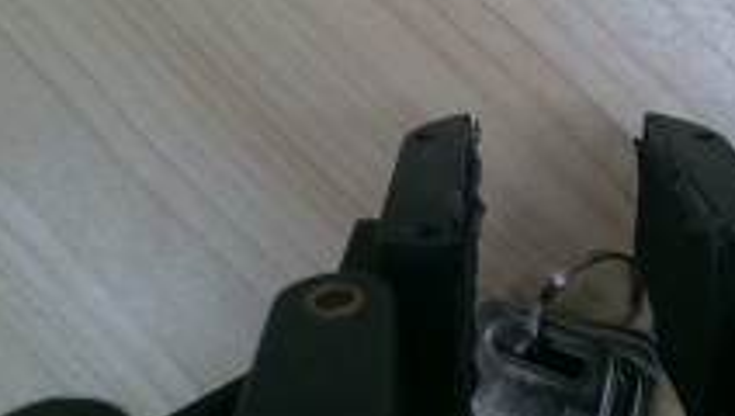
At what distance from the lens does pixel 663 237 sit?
82mm

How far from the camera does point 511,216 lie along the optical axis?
0.12 metres

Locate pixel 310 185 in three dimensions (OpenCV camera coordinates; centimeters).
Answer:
(-0.9, -0.4, 12.7)

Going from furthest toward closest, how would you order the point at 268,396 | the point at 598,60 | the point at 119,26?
the point at 119,26
the point at 598,60
the point at 268,396

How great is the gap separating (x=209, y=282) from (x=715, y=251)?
0.09 meters

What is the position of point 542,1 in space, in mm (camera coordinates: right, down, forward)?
(28, -33, 115)

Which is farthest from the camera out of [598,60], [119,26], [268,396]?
[119,26]

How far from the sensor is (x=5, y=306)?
0.14 m

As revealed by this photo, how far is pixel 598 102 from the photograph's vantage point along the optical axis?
113mm

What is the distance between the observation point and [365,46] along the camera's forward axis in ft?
0.40

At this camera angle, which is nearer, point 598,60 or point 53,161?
point 598,60

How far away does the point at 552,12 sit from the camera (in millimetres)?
114

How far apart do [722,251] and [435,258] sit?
0.090 ft

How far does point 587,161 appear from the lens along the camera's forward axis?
11.5 cm

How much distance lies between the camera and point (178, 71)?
13.1 cm

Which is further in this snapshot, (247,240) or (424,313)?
(247,240)

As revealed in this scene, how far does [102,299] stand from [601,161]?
0.09 meters

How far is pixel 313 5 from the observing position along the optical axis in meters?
0.12

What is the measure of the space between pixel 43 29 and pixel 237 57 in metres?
0.04

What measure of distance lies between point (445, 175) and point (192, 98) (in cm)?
6.3

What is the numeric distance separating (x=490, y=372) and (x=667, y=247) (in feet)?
0.15

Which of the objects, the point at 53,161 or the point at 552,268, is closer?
the point at 552,268

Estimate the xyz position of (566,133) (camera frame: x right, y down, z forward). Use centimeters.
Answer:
(3.1, -1.2, 11.5)
